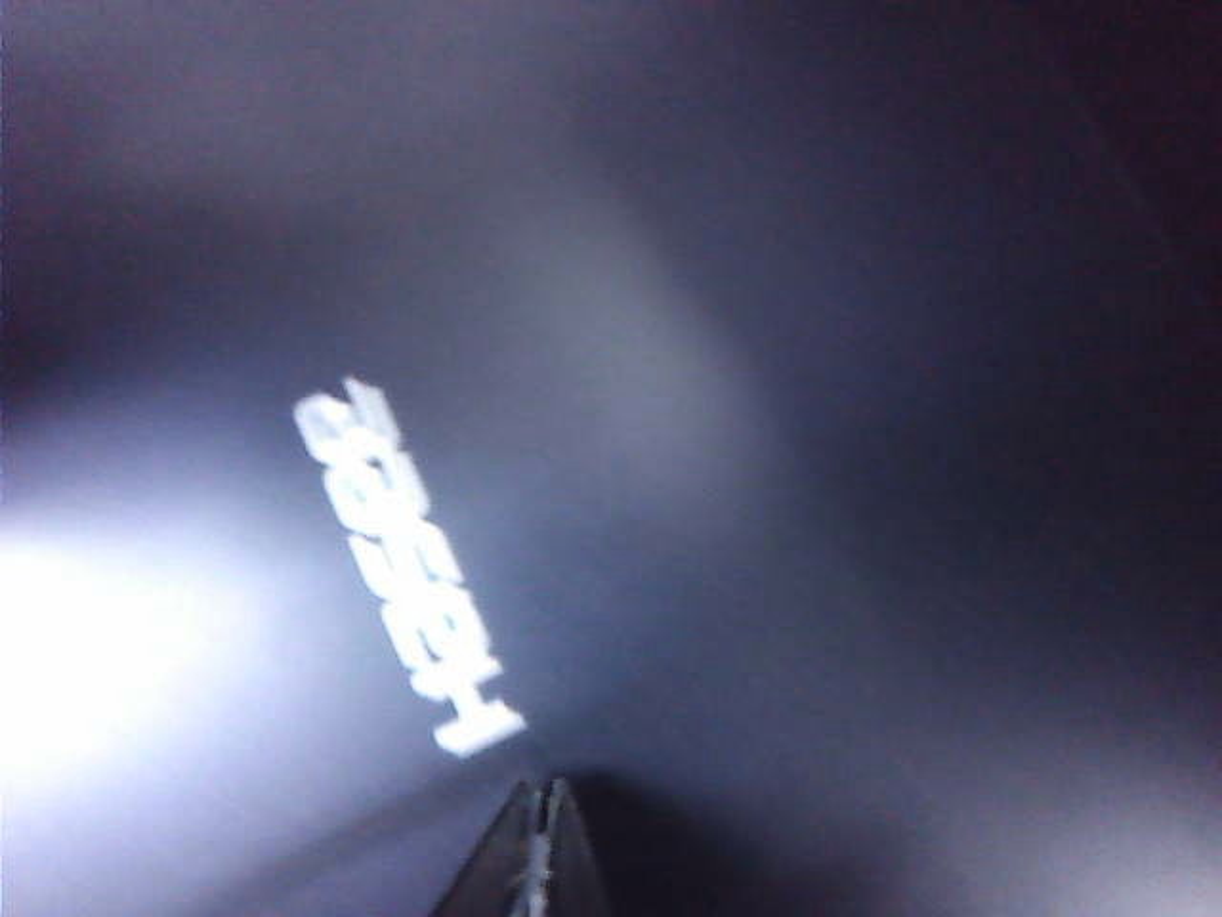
Prompt: Before I do anything, I need to know how wide the logo is.
Response: 1.2cm

Prompt: How long is the logo please?
Response: 5.1cm

Prompt: Can you tell how far the logo is from the camera?
Response: 11.7cm

